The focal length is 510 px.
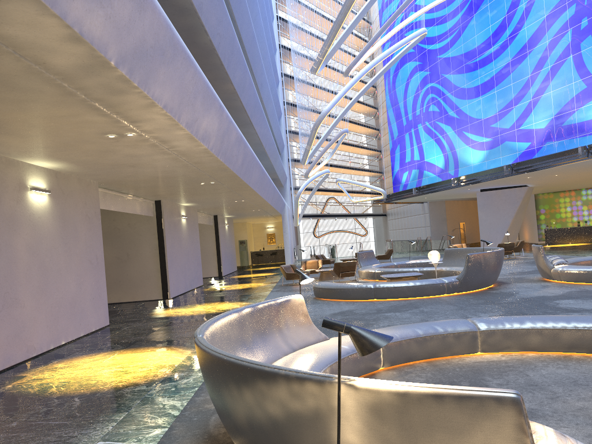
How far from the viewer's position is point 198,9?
9.42 m

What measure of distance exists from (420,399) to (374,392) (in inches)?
8.4

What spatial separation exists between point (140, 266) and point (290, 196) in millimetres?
27196

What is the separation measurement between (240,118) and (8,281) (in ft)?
45.0

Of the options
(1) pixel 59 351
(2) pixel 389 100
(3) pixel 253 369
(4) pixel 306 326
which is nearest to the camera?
(3) pixel 253 369

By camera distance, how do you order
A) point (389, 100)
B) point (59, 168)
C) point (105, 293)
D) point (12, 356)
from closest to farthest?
point (12, 356) < point (59, 168) < point (105, 293) < point (389, 100)

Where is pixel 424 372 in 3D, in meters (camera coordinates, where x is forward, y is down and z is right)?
(5.99, 1.55, 1.50)

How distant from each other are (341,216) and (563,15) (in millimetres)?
30770

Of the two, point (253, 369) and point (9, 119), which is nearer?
point (253, 369)

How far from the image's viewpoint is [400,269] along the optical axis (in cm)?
1729

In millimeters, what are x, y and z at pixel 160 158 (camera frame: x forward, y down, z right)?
(9931, -1566, -2627)

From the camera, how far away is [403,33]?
39528 millimetres

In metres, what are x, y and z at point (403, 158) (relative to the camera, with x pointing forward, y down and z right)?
(41.07, -6.52, 8.60)

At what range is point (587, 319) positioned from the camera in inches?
243

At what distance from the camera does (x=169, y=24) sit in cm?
579

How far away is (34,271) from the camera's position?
9.16 m

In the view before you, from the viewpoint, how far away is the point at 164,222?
58.0 ft

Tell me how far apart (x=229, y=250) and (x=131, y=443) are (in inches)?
1059

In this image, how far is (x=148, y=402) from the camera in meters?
5.69

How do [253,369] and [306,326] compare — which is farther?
[306,326]

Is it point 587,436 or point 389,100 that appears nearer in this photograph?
point 587,436

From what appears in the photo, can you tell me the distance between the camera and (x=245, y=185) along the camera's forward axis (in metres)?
15.7

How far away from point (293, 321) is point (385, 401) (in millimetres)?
3874
